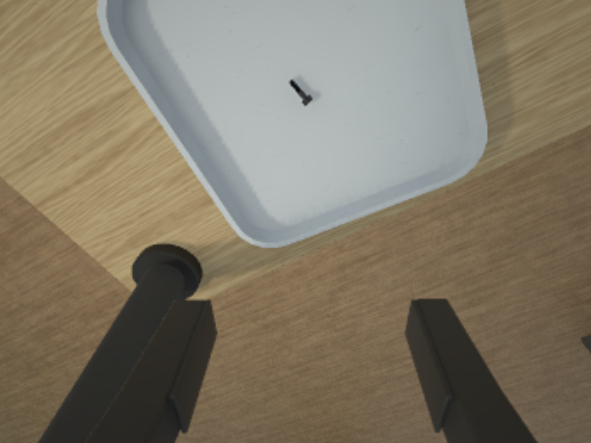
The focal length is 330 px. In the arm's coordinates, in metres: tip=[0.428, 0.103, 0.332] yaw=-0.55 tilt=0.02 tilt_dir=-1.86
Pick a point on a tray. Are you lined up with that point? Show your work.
Tray: at (315, 24)
Where the gripper would land: (309, 100)
Offset right in the image ≈ 0.006 m
Offset up in the image ≈ 0.067 m
Image right, in the arm's axes = (cos(yaw), sin(yaw)) = (cos(-0.55), sin(-0.55)) = (0.853, -0.523)
Image up, in the arm's axes = (-sin(yaw), cos(yaw)) = (0.523, 0.853)
Move = offset right × image right + offset up × image up = 0.006 × (0.853, -0.523) + 0.067 × (0.523, 0.853) = (0.040, 0.054) m
Goal = tip + move = (0.428, 0.103) + (0.040, 0.054) = (0.468, 0.157) m
Distance to move = √(0.040² + 0.054²) = 0.067 m
Lined up (within 0.02 m)? 0.067 ≥ 0.02, so no
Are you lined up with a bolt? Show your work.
Bolt: at (301, 94)
Where the gripper would land: (309, 100)
Offset right in the image ≈ -0.007 m
Offset up in the image ≈ 0.006 m
Image right, in the arm's axes = (cos(yaw), sin(yaw)) = (cos(-0.55), sin(-0.55)) = (0.853, -0.523)
Image up, in the arm's axes = (-sin(yaw), cos(yaw)) = (0.523, 0.853)
Move = offset right × image right + offset up × image up = -0.007 × (0.853, -0.523) + 0.006 × (0.523, 0.853) = (-0.003, 0.009) m
Goal = tip + move = (0.428, 0.103) + (-0.003, 0.009) = (0.425, 0.112) m
Distance to move = √((-0.003)² + 0.009²) = 0.009 m
Lined up (within 0.02 m)? 0.009 < 0.02, so yes
